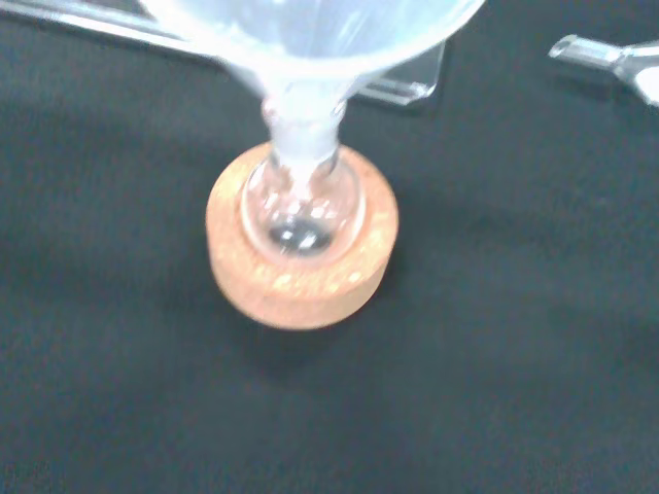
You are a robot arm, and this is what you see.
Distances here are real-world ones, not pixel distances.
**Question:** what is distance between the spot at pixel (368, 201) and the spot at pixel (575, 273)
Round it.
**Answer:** 0.11m

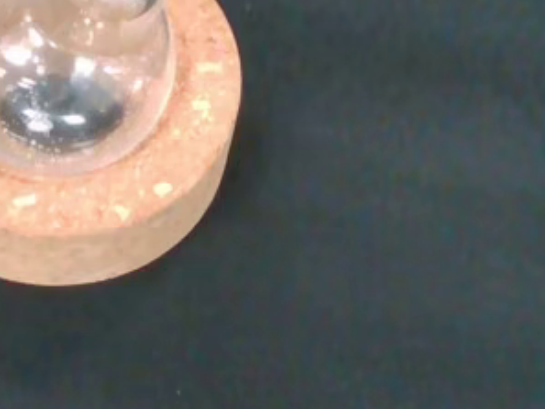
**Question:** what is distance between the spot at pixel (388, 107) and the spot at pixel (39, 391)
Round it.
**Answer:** 0.11m

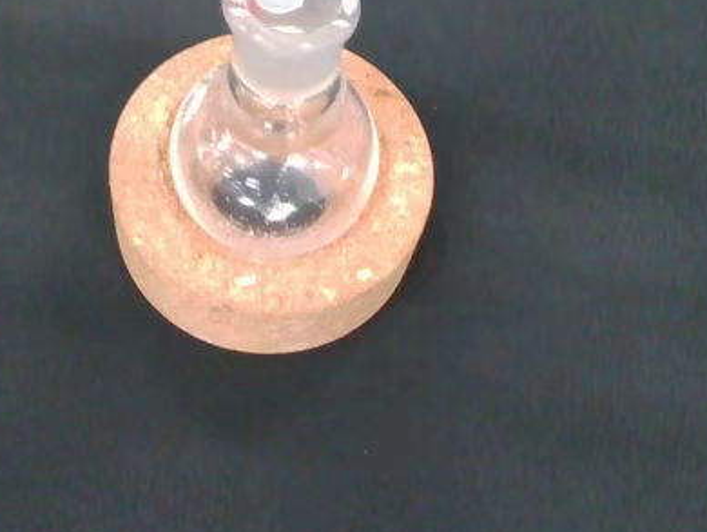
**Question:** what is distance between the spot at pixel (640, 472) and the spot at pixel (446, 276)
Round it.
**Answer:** 0.07m

